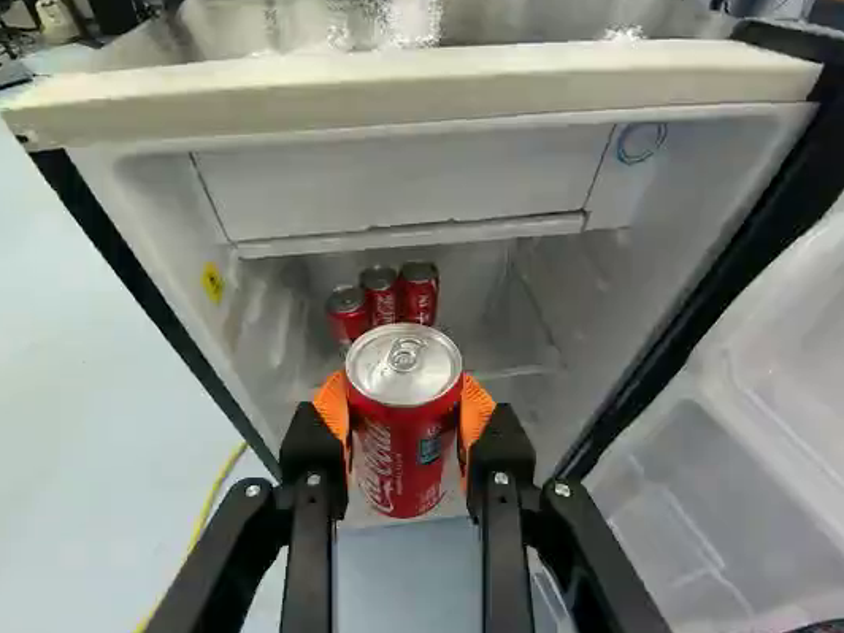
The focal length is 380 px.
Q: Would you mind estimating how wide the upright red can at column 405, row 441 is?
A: 0.042 m
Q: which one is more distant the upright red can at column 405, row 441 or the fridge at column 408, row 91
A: The fridge
